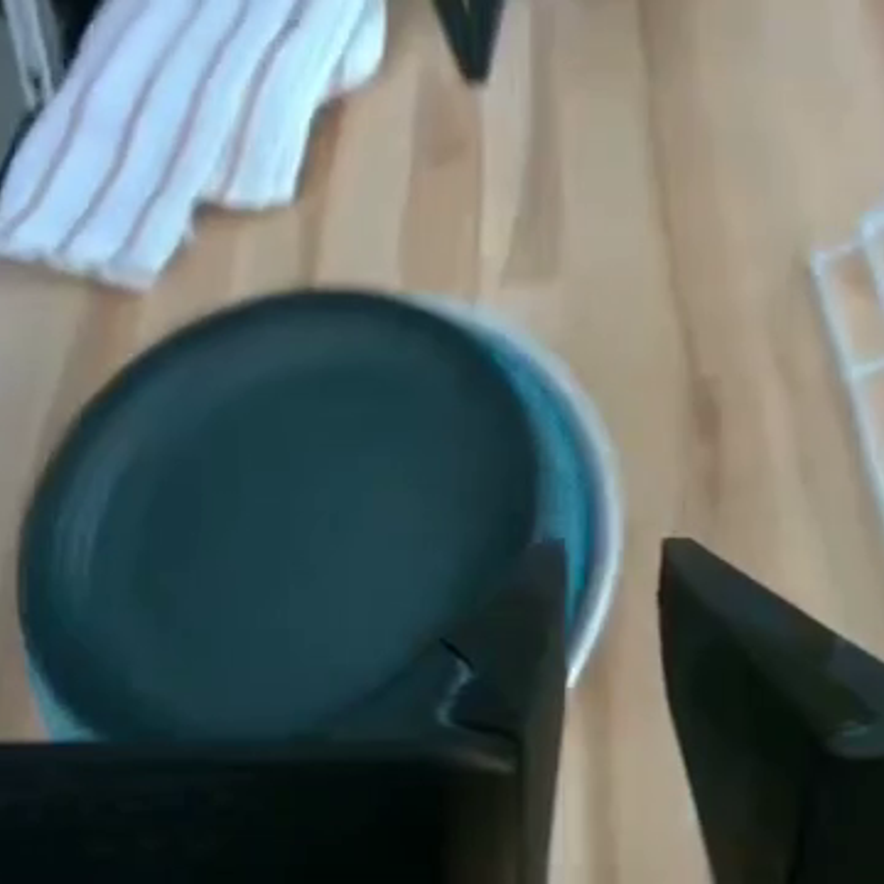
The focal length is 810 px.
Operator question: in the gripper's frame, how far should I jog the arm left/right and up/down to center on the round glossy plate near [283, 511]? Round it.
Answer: Shift 12 centimeters left and 8 centimeters down.
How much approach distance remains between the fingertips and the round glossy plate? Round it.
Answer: The round glossy plate: 19 centimeters.
